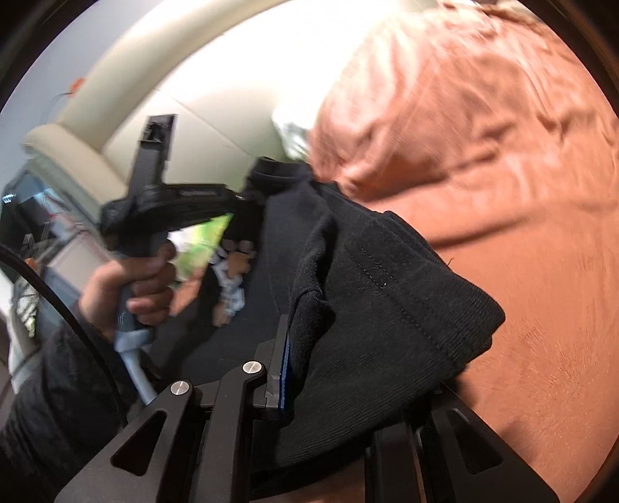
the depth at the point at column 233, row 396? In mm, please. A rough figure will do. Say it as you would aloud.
sixty-nine millimetres
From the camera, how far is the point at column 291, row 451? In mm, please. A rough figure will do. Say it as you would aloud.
sixty-two millimetres
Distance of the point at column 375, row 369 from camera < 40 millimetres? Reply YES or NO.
NO
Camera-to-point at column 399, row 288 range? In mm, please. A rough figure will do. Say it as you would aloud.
seventy-nine millimetres
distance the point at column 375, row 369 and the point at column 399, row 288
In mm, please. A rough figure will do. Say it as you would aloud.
twenty-eight millimetres
